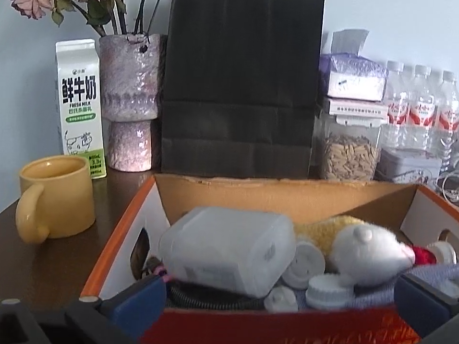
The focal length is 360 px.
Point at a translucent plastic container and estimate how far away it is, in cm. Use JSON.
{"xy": [233, 250], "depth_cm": 23.6}
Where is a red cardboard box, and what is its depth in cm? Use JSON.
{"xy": [209, 343], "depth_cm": 19.4}
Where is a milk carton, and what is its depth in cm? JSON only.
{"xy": [76, 57], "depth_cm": 47.4}
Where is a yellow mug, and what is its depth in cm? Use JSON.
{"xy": [54, 207], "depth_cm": 34.8}
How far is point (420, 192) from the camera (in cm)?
42.4
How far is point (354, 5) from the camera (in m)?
0.616
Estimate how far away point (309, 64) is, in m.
0.546
